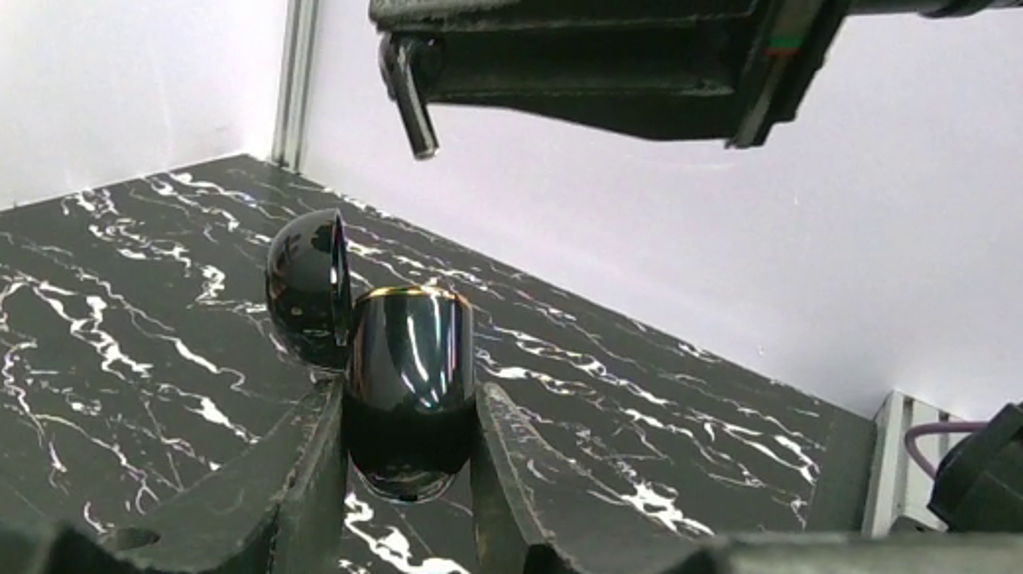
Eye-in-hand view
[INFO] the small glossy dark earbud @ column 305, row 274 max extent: 2.8 centimeters
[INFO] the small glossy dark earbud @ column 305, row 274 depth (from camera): 14.0 centimeters
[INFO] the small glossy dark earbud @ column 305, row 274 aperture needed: 1.6 centimeters
